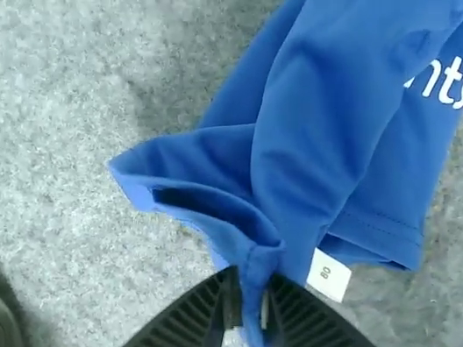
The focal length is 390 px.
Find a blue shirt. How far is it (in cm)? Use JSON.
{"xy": [344, 131], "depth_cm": 14.3}
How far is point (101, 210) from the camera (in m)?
0.205
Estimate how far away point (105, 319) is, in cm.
22.5
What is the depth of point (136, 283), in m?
0.217
